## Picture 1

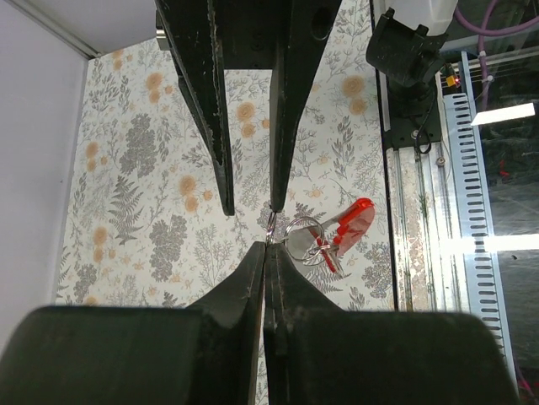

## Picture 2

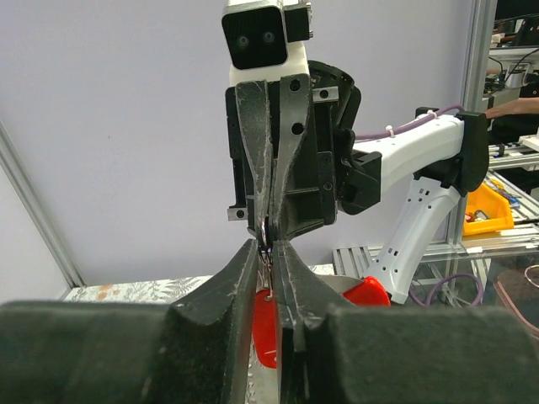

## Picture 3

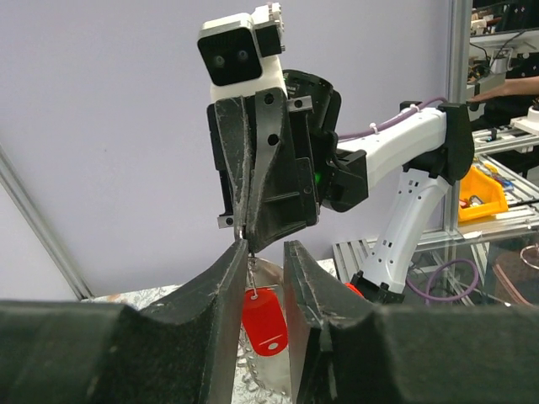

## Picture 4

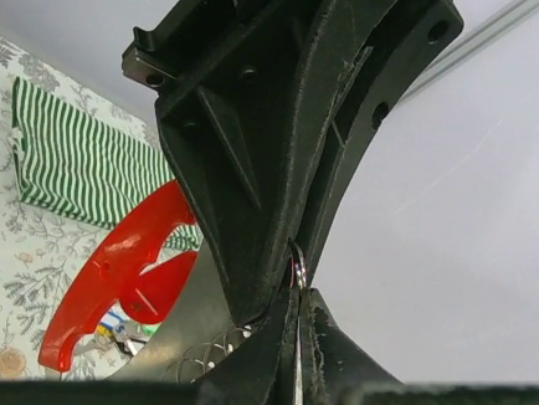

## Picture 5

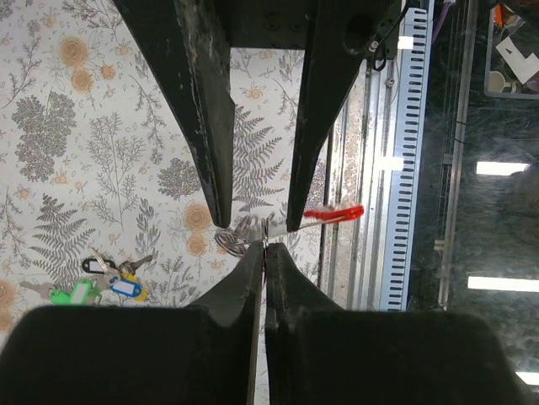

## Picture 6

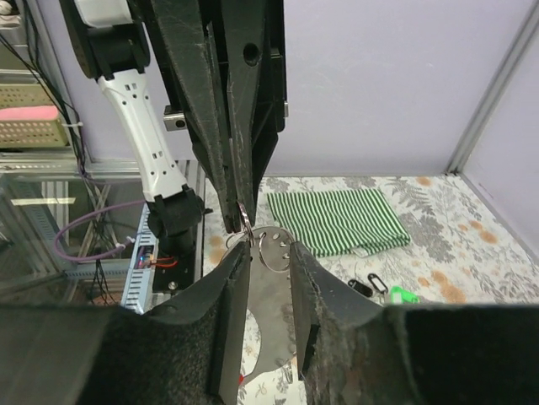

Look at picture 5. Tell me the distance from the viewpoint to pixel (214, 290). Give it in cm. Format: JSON {"answer_cm": 8.8}
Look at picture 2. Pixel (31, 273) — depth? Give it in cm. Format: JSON {"answer_cm": 79.9}
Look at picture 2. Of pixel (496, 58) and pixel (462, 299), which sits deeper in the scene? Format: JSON {"answer": "pixel (496, 58)"}
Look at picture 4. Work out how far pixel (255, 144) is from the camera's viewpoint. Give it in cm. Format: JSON {"answer_cm": 16.2}
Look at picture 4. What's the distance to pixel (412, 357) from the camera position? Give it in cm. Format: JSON {"answer_cm": 76.5}
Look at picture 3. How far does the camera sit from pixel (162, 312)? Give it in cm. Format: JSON {"answer_cm": 6.8}
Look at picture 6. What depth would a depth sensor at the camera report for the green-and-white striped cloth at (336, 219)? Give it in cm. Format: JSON {"answer_cm": 73.0}
